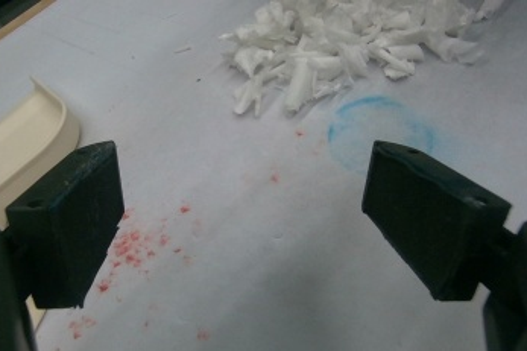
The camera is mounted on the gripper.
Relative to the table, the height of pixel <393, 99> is 0.0cm.
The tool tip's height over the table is 4.5cm.
